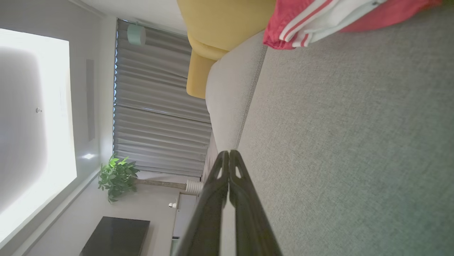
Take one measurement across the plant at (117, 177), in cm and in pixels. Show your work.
Real size ≈ 67.1 cm
Edges: (109, 160), (125, 191)
Size in the image = √((125 - 109)² + (191 - 160)²) = 35 px
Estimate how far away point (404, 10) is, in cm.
10.1
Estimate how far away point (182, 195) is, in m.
3.135
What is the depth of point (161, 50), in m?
3.209
